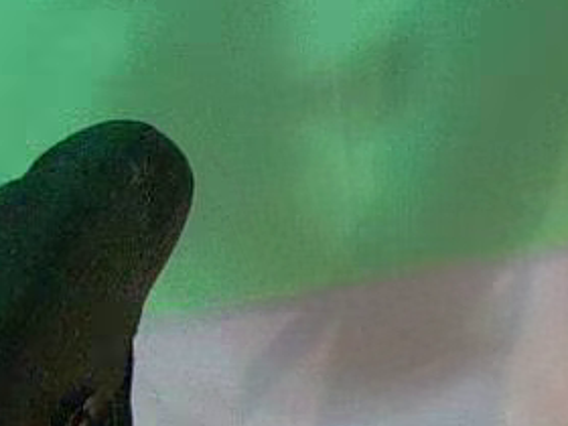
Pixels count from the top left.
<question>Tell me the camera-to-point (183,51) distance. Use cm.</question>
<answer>28.5 cm.</answer>
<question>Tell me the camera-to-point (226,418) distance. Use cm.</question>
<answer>44.8 cm.</answer>
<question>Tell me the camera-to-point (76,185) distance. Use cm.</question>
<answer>8.4 cm.</answer>
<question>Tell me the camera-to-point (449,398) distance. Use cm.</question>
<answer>46.7 cm.</answer>
